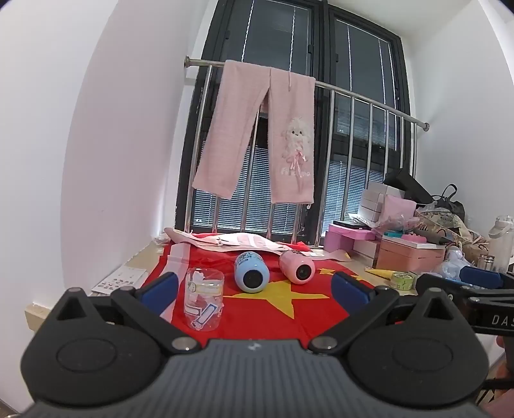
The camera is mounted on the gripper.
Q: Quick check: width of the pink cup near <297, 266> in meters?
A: 0.080
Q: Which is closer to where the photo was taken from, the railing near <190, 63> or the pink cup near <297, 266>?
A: pink cup
